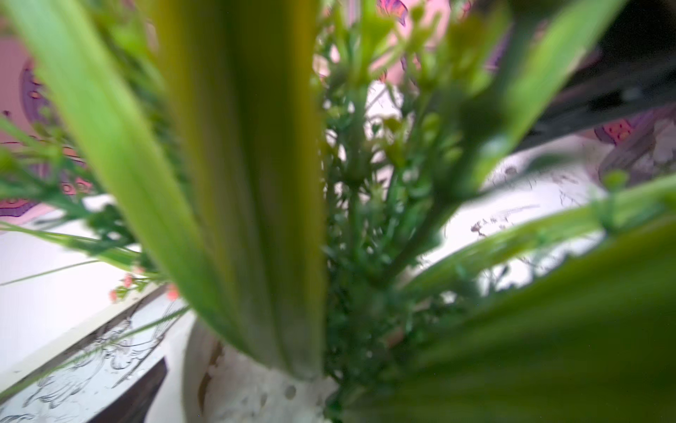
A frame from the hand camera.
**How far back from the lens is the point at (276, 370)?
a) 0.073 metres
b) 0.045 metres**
a)

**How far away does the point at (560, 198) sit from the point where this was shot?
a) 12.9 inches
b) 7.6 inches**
a)

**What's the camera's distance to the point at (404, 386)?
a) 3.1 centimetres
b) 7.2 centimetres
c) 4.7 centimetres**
b)

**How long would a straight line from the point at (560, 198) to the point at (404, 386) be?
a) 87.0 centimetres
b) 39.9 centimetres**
b)

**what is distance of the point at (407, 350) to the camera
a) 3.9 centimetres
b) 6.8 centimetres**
b)

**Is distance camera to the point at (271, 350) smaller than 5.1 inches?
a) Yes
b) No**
a)

